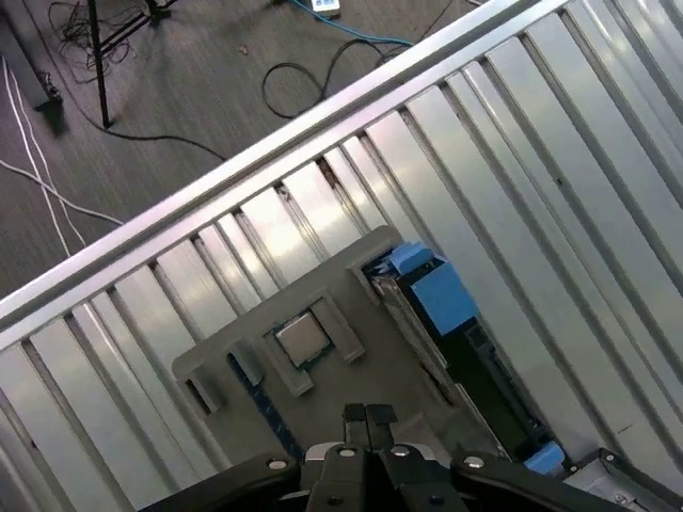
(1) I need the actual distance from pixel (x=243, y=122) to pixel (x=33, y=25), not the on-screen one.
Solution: 0.648m.
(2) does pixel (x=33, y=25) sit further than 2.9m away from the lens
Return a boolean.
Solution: False
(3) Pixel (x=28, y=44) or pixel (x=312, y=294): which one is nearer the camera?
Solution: Pixel (x=312, y=294).
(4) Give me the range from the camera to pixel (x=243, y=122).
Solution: 1.199m.
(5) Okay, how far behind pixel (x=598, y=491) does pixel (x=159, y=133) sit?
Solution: 0.871m.
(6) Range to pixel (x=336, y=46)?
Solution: 1.208m.
